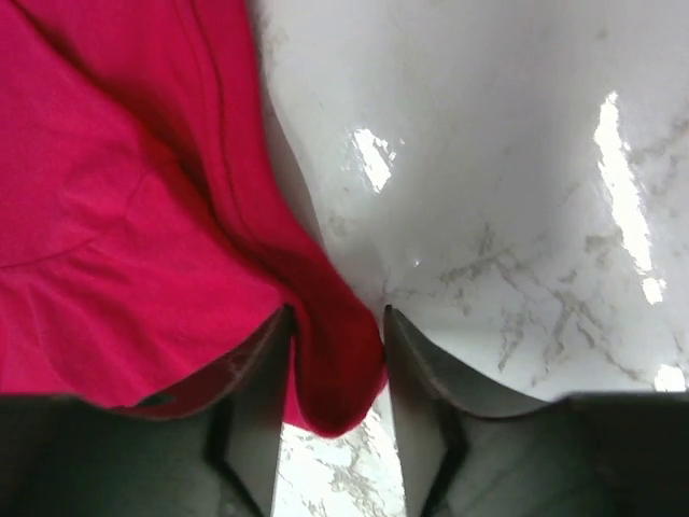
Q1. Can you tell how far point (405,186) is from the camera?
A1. The camera is 12.7 cm from point (405,186).

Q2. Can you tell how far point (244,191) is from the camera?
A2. The camera is 13.9 cm from point (244,191).

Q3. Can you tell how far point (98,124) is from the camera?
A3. The camera is 14.9 cm from point (98,124).

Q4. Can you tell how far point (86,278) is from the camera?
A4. The camera is 19.1 cm from point (86,278).

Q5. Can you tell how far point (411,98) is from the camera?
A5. The camera is 11.5 cm from point (411,98).

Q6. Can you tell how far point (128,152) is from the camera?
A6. The camera is 14.6 cm from point (128,152).

